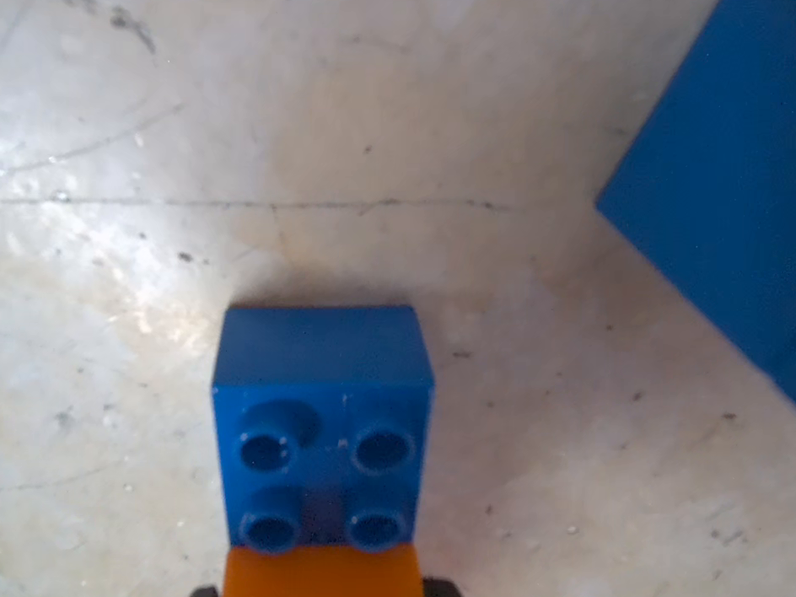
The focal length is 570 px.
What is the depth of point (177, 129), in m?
0.080
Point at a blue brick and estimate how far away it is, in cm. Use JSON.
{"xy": [320, 386], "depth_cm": 8.0}
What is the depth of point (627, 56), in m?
0.077
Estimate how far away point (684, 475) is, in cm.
11.9
